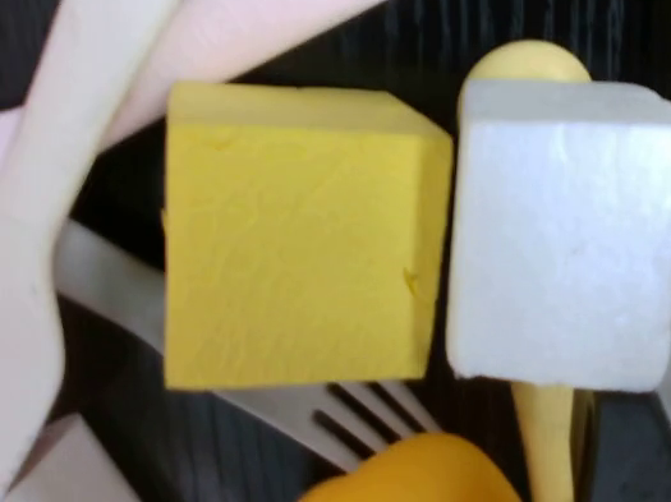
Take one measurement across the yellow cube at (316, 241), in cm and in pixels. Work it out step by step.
True size ≈ 3.4 cm
Opposite edges: (165, 235), (442, 246)
Apparent size = √((442 − 165)² + (246 − 235)²) = 277 px
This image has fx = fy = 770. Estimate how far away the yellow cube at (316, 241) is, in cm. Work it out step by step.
Distance = focal length × true size / apparent size = 770 × 3.4 / 277 = 9.5 cm
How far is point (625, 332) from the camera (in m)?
0.10
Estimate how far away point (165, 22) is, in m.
0.12
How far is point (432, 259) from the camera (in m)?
0.10
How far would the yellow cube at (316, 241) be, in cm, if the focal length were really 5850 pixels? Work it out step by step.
Distance = focal length × true size / apparent size = 5850 × 3.4 / 277 = 71.8 cm
